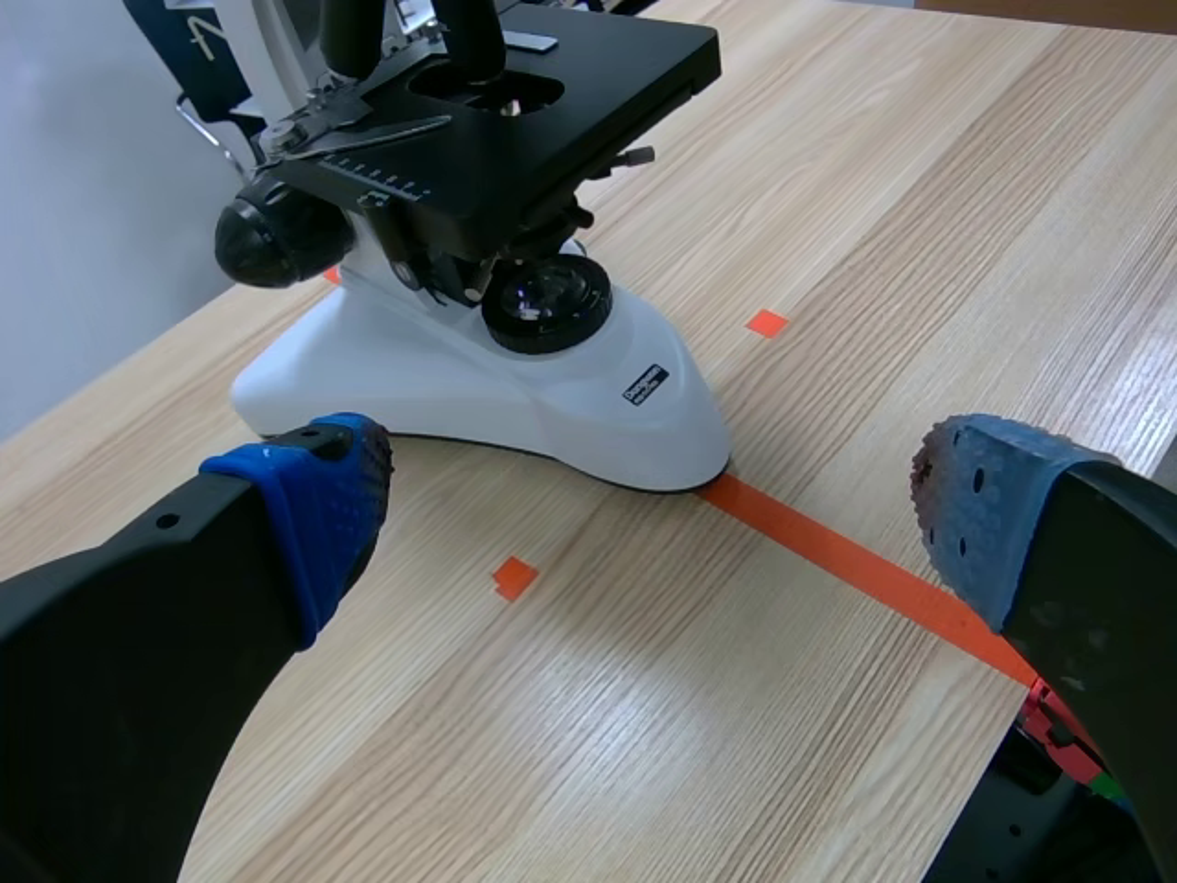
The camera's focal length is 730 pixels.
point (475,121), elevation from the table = 18.4 cm
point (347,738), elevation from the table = 0.0 cm
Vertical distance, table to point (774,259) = 0.0 cm
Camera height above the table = 30.3 cm
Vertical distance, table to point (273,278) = 11.3 cm
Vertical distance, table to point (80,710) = 24.8 cm
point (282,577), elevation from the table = 22.8 cm
